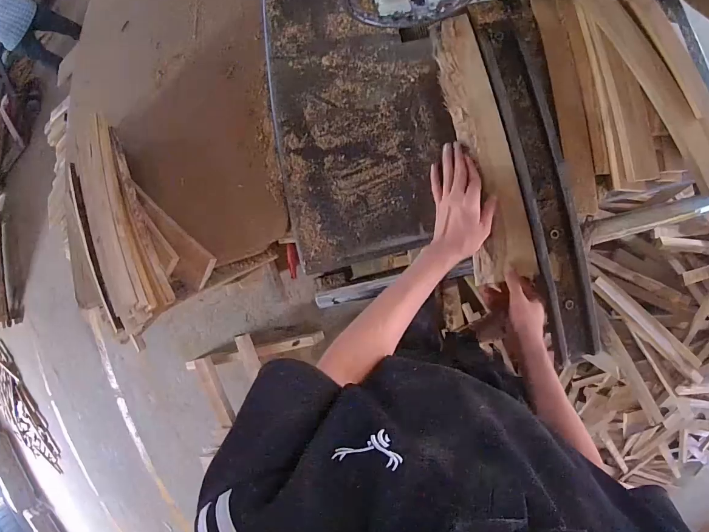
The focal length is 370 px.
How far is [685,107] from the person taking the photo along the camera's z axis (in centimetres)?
36.9

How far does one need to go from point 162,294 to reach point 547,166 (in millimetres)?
757

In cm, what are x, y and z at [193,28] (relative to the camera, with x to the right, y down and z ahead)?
(-43.2, -55.0, 71.3)

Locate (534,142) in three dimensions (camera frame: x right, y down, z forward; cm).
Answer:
(27.8, -19.8, 51.9)

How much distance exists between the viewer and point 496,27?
0.514 meters

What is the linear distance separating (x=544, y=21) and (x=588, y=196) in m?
0.334

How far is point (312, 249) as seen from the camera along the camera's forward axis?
0.657 metres

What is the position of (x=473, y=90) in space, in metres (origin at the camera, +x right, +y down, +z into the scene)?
(0.182, -0.289, 0.539)

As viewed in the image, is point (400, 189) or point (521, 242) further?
point (400, 189)

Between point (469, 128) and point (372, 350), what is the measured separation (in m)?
0.378

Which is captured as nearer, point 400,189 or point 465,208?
point 465,208

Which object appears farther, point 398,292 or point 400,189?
point 400,189

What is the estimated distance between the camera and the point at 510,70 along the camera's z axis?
512mm

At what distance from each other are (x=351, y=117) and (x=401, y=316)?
0.357 m

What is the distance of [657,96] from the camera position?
39.1 centimetres

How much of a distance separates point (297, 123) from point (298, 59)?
134 mm

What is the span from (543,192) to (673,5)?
573 millimetres

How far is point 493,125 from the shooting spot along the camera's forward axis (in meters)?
0.538

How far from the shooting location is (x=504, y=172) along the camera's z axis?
0.536 m

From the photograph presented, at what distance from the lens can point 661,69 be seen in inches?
14.72

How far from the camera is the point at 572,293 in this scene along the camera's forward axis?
53.3 centimetres
